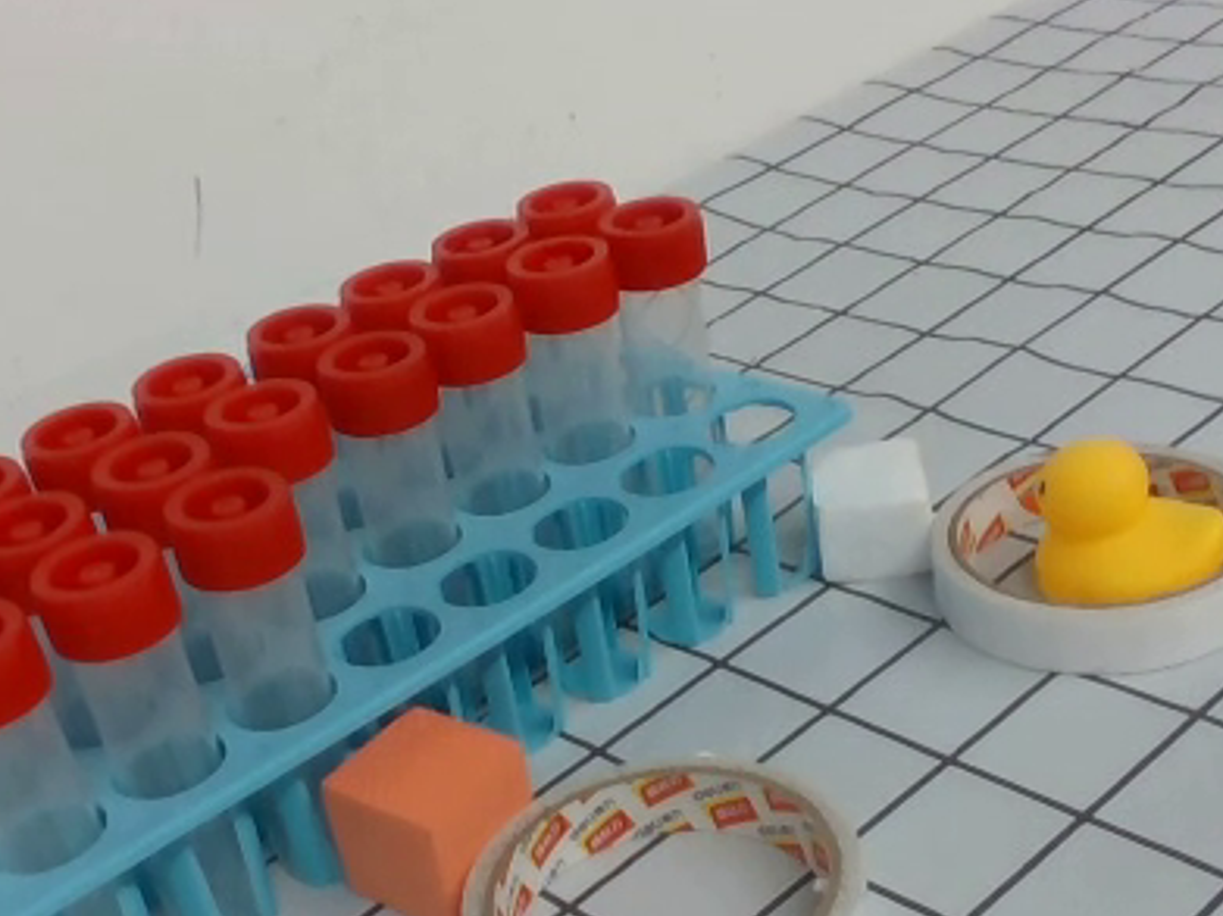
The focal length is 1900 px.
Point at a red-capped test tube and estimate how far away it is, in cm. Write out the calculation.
Location: (470, 326)
Edges: (457, 287), (514, 508)
Size in pixels = √((514 - 457)² + (508 - 287)²) = 228 px
True size ≈ 6.0 cm
Depth = focal length × true size / size in pixels = 1900 × 6.0 / 228 = 50.0 cm
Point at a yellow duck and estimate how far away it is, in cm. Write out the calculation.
Location: (1118, 545)
Edges: (1132, 448), (1132, 601)
Size in pixels = 601 - 448 = 153 px
True size ≈ 4.3 cm
Depth = focal length × true size / size in pixels = 1900 × 4.3 / 153 = 53.4 cm
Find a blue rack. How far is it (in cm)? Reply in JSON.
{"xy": [539, 608], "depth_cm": 47.5}
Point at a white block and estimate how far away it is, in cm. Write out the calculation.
Location: (874, 511)
Edges: (863, 446), (882, 576)
Size in pixels = √((882 - 863)² + (576 - 446)²) = 131 px
True size ≈ 3.9 cm
Depth = focal length × true size / size in pixels = 1900 × 3.9 / 131 = 56.6 cm
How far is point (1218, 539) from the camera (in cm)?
50.7
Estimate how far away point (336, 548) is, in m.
0.48
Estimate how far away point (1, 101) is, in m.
0.61
